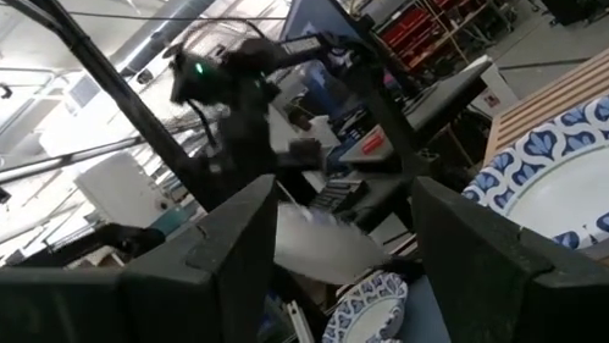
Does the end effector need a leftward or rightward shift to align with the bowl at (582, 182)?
Easy: right.
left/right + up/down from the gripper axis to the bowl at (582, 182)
You'd move 21.6 cm to the right and 10.3 cm down.
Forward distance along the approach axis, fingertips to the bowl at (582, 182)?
Estimated 19.5 cm.
